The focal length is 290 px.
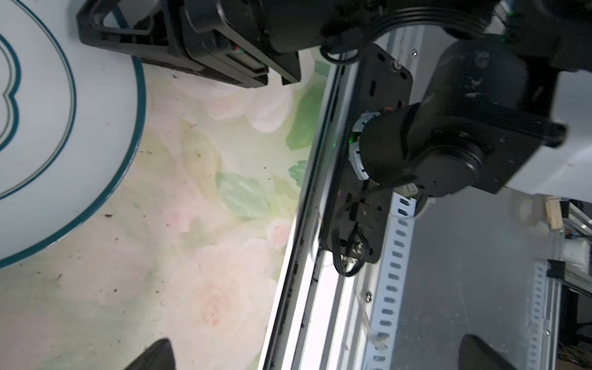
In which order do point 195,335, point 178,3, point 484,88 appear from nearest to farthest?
point 178,3 < point 484,88 < point 195,335

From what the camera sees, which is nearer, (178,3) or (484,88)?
(178,3)

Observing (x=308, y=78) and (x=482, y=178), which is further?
(x=308, y=78)

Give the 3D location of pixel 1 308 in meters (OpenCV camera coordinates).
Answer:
(-0.154, 0.060, 0.163)

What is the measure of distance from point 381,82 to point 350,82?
0.04 metres

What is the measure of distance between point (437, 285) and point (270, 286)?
0.22m

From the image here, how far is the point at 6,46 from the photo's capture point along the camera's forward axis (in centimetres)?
16.7

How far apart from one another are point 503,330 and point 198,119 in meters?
0.50

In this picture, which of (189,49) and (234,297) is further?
(234,297)

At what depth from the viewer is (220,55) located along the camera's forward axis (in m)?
0.13

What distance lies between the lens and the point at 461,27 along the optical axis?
0.11m

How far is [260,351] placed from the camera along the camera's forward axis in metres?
0.23

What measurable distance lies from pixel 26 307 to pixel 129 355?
0.06 metres

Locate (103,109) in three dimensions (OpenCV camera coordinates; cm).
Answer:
(-11.7, -4.4, 18.7)

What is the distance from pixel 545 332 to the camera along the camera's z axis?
1.585 ft

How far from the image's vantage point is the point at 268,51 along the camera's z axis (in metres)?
0.14

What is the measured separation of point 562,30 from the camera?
80 millimetres

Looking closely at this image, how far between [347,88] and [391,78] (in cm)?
5.6

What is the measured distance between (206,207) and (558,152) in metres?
0.21

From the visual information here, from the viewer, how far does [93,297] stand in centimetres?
18.2

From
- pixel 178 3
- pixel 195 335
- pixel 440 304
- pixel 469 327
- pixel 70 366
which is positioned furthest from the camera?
pixel 469 327

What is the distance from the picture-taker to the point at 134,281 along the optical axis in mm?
193

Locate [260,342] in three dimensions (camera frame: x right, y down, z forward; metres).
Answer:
(-0.027, 0.117, 0.234)
